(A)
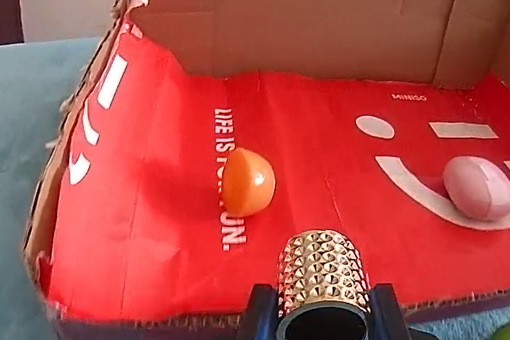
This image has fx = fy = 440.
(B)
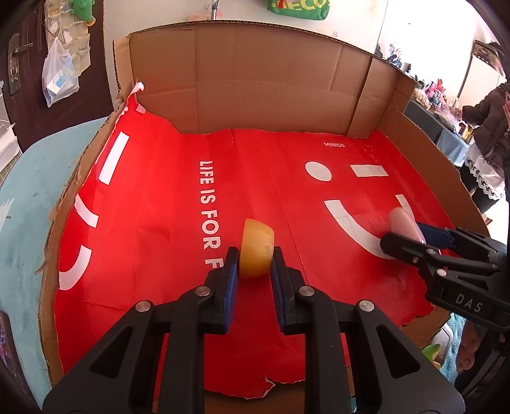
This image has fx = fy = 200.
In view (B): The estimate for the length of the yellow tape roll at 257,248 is 3.3 cm.
